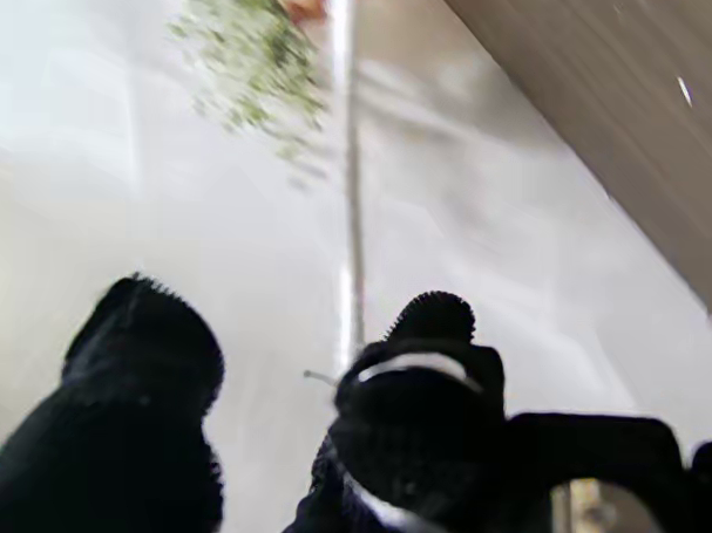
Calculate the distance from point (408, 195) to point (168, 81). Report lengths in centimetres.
22.4
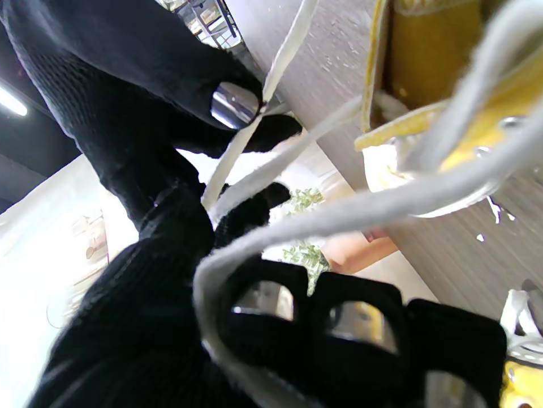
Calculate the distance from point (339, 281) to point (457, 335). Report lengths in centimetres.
2.5
